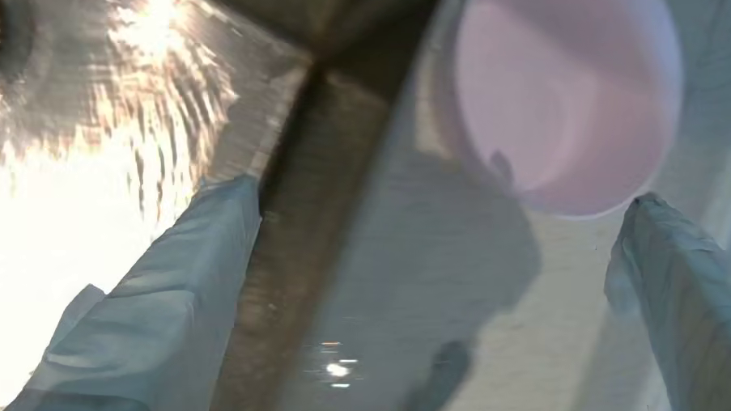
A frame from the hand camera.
- What depth would a depth sensor at the camera report for pixel (x=401, y=27)?
a) 49.7 centimetres b) 29.3 centimetres
- b
- Is pixel (x=349, y=6) nearer the camera than pixel (x=466, y=356) is?
a) No b) Yes
- a
- What's the 3D distance pixel (x=548, y=346) to pixel (x=349, y=6)?
a) 24.8 centimetres b) 16.4 centimetres
- a
- Please give distance of pixel (x=401, y=27) from pixel (x=466, y=356).
a) 31.3 centimetres b) 18.0 centimetres c) 10.3 centimetres
- b
- Looking at this photo, what's the depth of pixel (x=563, y=87)?
a) 14.2 centimetres b) 26.4 centimetres
- b
- Which of pixel (x=548, y=346) and pixel (x=124, y=45) is at the front, depth-wise?
a) pixel (x=124, y=45) b) pixel (x=548, y=346)
- b
